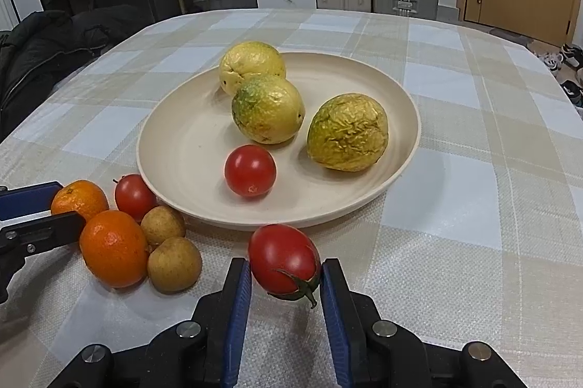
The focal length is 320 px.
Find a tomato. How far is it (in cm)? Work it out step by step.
Pixel: (284, 259)
Endpoints: (284, 225), (284, 299)
Apparent size = 299 - 225 = 74 px
Physical size ≈ 2.8 cm
Depth = focal length · physical size / apparent size = 320 · 2.8 / 74 = 12.1 cm
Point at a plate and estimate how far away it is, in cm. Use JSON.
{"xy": [186, 155], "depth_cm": 22.6}
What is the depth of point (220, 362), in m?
0.068
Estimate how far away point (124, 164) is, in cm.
23.4
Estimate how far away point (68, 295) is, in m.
0.156
